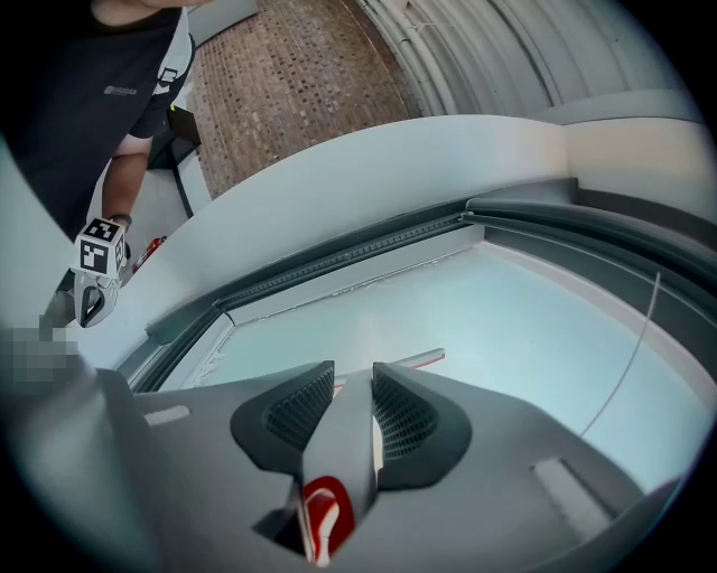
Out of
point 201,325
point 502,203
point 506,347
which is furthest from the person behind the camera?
point 201,325

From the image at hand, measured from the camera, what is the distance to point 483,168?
0.388 m

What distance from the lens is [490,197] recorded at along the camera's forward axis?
350 millimetres

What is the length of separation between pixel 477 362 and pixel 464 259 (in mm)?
275

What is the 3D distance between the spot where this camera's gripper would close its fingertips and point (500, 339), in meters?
0.185

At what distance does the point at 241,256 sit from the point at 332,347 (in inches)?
16.19

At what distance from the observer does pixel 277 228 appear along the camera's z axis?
43.5 cm

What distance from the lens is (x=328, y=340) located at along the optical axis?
0.902 feet

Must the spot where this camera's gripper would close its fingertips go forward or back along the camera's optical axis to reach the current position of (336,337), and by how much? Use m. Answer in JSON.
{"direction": "forward", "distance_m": 0.170}

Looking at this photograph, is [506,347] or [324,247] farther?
[324,247]

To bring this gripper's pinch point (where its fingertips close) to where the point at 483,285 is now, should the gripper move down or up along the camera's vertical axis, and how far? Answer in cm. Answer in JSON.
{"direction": "up", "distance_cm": 4.4}

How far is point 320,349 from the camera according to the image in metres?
0.261

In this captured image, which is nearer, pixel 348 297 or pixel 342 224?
pixel 348 297

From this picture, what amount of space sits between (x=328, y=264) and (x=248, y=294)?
24.3 centimetres

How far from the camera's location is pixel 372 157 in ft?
1.226

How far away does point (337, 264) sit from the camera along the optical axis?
1.307ft

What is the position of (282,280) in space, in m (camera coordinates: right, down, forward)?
(-0.185, -0.001, 0.409)

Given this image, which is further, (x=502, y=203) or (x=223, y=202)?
(x=223, y=202)

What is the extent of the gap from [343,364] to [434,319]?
0.478ft

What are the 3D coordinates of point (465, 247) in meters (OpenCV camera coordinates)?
(0.280, -0.085, 0.388)

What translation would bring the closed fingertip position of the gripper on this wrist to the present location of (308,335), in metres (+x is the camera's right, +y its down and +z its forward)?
(-0.083, 0.050, 0.201)

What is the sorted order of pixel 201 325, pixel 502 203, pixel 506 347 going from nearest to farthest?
1. pixel 506 347
2. pixel 502 203
3. pixel 201 325

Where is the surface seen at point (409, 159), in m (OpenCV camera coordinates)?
(0.139, -0.319, 0.380)

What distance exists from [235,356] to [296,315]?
168 millimetres

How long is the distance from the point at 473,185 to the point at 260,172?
1.974 ft

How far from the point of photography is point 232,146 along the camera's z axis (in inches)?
44.56

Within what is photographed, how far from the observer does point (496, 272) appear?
268 mm
